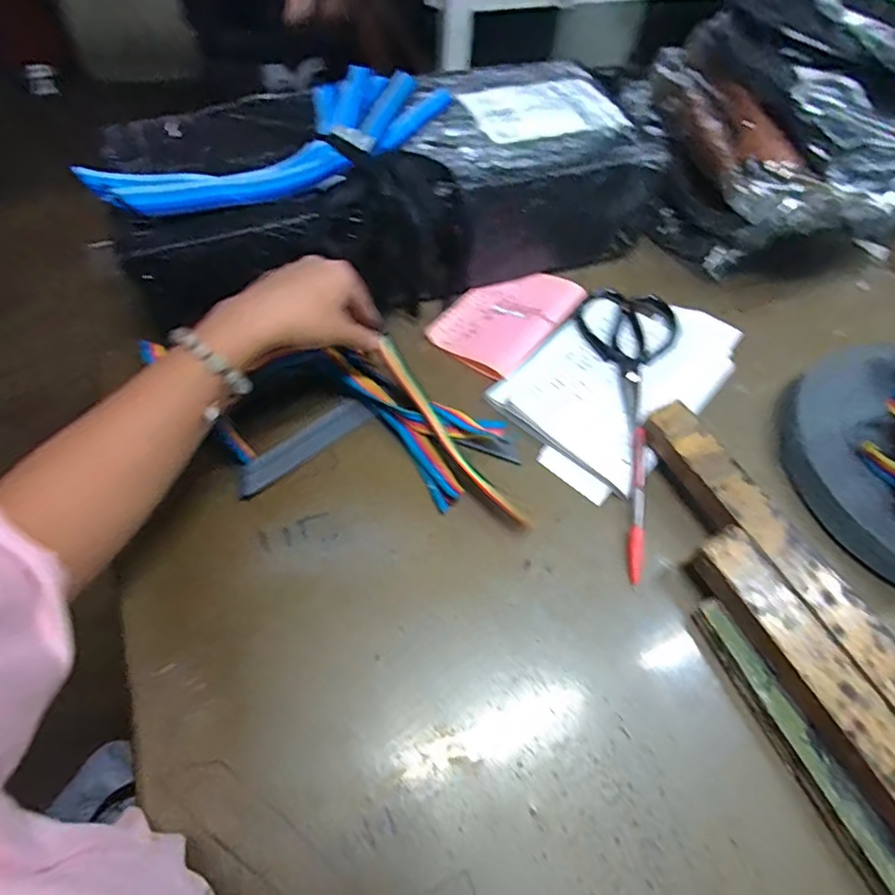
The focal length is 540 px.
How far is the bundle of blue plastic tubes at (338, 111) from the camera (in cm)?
46.5
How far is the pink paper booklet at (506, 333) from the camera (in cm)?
55.4
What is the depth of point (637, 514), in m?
0.431
